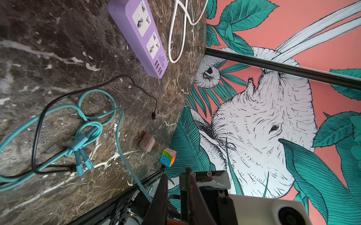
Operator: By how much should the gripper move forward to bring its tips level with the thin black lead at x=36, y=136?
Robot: 43 mm
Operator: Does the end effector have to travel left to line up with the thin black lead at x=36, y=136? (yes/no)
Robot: yes
